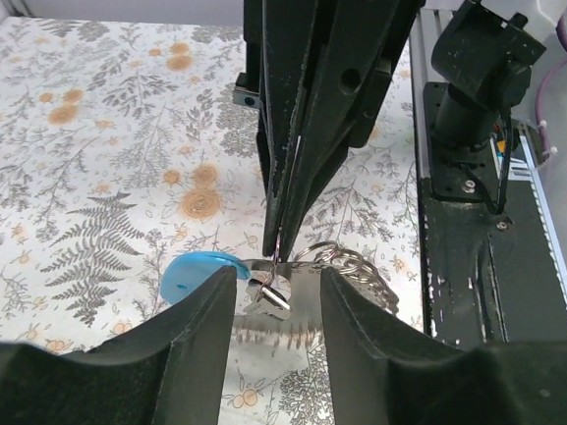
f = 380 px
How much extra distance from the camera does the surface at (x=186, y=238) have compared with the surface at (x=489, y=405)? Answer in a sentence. Taking the surface at (x=489, y=405) as the reference, the surface at (x=186, y=238) is farther away by 363 millimeters.
